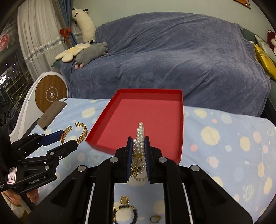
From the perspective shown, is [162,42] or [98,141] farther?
[162,42]

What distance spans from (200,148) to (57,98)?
134.0 centimetres

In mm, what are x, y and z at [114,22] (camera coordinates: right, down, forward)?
(-328, -1234, 1058)

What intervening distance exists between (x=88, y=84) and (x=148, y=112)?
883 millimetres

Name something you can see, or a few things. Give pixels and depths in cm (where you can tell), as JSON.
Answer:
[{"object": "blue spotted cloth", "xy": [224, 138], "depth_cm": 22.8}, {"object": "red box", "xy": [180, 124]}, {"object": "blue-covered sofa", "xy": [172, 51], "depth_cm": 81.2}, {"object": "dark bead bracelet", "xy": [125, 212]}, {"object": "gold cuff", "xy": [84, 133]}, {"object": "pearl bracelet", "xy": [140, 134]}]

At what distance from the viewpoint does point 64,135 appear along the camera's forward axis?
0.539 feet

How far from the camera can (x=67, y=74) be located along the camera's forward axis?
40.18 inches

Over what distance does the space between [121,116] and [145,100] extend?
0.114 metres

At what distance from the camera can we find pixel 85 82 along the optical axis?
984mm

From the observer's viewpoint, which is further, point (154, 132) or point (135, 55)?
point (135, 55)

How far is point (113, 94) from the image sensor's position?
0.954 metres

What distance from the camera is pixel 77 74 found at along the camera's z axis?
3.224 feet

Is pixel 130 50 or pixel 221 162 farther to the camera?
pixel 130 50

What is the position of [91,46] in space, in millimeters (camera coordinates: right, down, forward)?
(-566, -800, 1023)

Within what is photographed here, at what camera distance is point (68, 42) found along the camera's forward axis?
1142 millimetres

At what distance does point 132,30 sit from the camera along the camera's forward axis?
0.985 metres

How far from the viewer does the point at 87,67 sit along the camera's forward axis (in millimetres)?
956

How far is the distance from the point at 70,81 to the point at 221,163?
1.427 meters
